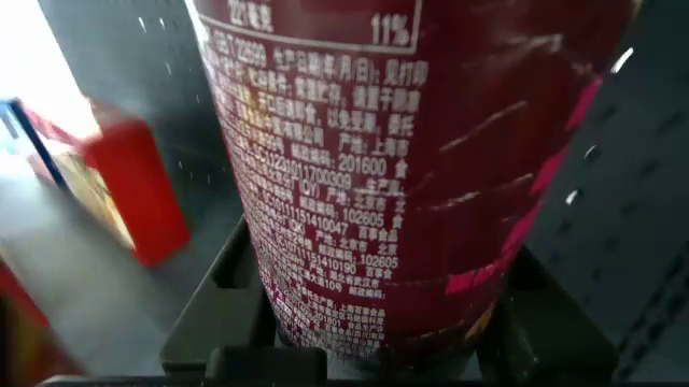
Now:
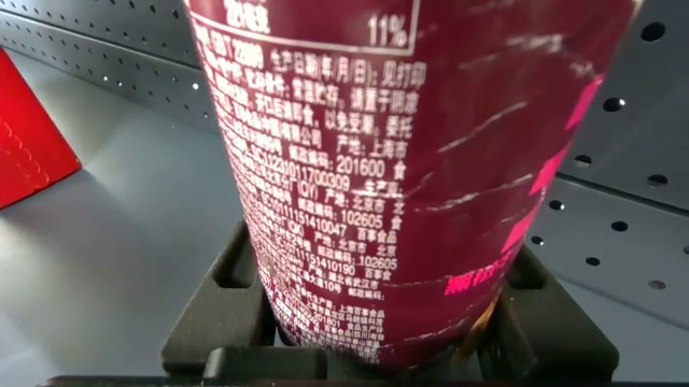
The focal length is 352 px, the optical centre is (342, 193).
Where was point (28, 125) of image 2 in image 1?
[171, 215]
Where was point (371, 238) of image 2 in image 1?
moved
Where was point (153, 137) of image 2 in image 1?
[234, 219]
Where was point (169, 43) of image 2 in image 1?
hidden
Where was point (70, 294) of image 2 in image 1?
hidden
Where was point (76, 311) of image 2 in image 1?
hidden
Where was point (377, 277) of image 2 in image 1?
moved
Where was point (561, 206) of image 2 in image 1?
hidden
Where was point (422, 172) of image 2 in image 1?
on the gripper
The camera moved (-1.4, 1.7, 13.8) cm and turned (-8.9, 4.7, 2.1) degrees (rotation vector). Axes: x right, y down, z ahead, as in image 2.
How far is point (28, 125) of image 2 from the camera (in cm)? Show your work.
In image 1: (171, 215)
Lens distortion: small
With the camera's turn undone = (171, 215) rotated by (8.9, -4.7, -2.1) degrees = (133, 167)
Disparity in x = 133 − 28 = 105 px
Pixels from centre = 133 − 342 = -209 px
Depth = (focal length × move right − pixels from centre × move ahead) / disparity = (352 × (-1.4) − (-209) × 13.8) / 105 = (-492.8 − (-2884.2)) / 105 = 2391.4 / 105 = 22.8 cm
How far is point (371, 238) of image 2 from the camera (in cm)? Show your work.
In image 1: it moved, so can't triangulate
Estimated depth ≈ 5.4 cm
